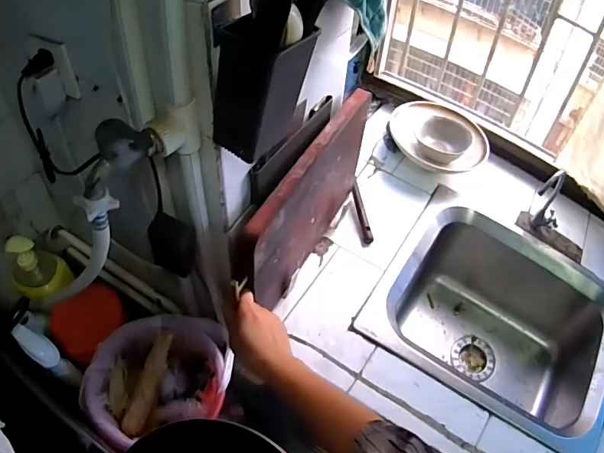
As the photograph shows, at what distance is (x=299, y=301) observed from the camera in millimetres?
795

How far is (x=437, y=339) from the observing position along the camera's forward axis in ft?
3.288

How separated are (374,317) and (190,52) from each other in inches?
21.39

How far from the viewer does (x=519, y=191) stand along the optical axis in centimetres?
101.7

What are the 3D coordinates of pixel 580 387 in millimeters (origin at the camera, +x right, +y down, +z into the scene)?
(573, 303, 797)

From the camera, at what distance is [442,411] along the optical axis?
27.19 inches

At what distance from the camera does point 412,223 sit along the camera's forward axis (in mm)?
904

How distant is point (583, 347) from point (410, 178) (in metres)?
0.529

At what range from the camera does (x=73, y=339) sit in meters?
0.687

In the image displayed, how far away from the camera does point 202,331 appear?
28.81 inches

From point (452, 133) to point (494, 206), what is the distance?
0.182 metres

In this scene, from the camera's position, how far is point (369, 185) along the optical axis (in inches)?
38.08

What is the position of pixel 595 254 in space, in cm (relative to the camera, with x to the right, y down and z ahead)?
(66.2, 3.9, 91.6)

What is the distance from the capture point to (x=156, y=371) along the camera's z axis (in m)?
0.698

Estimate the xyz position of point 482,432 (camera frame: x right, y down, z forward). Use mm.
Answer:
(301, 324, 674)
